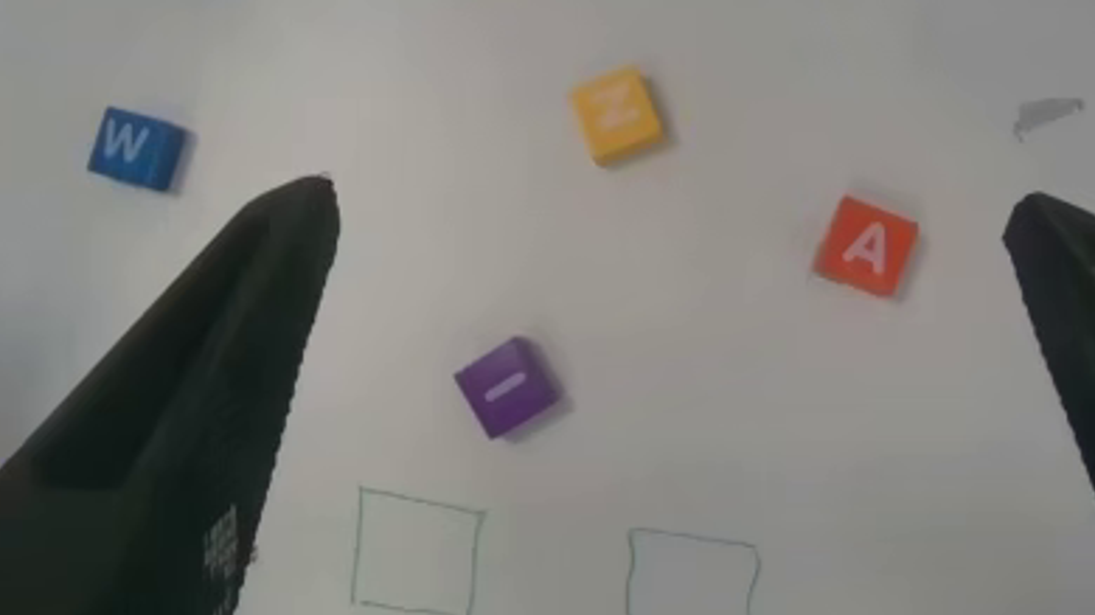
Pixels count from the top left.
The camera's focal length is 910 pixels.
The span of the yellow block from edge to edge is 1.1 inches.
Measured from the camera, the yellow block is 14.1 inches away.
